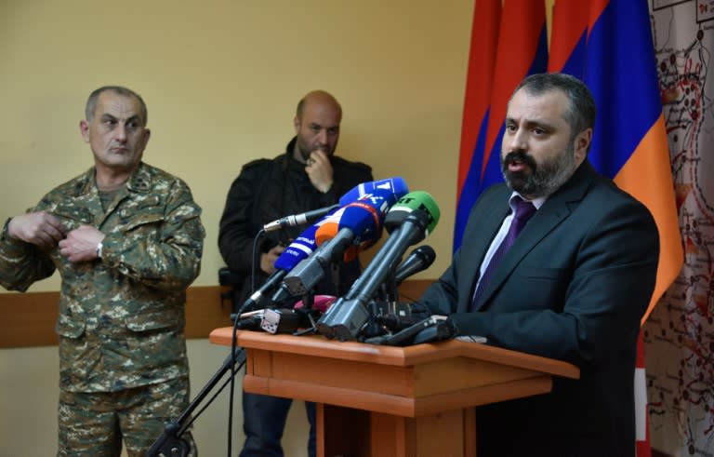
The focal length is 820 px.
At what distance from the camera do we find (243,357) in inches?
67.8

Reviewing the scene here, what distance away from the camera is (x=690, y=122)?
304 centimetres

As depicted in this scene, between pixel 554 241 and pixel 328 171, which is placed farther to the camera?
pixel 328 171

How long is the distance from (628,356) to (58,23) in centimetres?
300

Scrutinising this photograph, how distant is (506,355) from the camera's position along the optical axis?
5.07 feet

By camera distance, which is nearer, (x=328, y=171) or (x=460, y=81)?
(x=328, y=171)

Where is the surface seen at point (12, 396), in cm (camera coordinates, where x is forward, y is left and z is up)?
(373, 156, -76)

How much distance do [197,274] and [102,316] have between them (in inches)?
14.1

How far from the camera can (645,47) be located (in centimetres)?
298

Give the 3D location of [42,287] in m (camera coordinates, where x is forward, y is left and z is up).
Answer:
(3.79, 1.45, -0.27)

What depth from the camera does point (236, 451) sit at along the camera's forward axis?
161 inches

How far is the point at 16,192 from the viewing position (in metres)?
3.74

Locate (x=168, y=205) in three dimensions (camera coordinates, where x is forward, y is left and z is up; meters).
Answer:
(3.01, 0.69, 0.09)

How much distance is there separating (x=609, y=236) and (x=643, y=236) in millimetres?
93

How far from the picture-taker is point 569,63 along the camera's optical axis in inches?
126

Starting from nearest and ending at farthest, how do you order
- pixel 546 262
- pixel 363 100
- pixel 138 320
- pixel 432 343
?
pixel 432 343
pixel 546 262
pixel 138 320
pixel 363 100

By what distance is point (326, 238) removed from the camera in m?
1.52

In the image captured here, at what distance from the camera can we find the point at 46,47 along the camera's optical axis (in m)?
3.77

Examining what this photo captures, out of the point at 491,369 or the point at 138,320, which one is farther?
the point at 138,320

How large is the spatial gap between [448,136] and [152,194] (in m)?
1.91

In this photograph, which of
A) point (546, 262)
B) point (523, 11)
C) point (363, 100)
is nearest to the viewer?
point (546, 262)

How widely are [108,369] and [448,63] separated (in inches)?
96.6

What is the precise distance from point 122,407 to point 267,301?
129 cm
